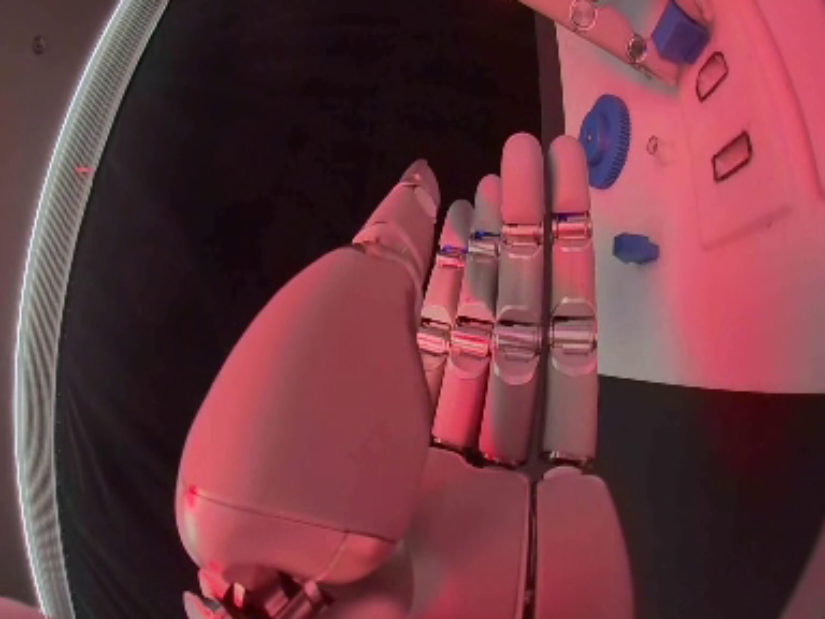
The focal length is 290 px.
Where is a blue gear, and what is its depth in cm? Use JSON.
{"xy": [602, 142], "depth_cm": 17.5}
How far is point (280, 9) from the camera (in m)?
0.76
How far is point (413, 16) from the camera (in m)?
0.68
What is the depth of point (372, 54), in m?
0.69
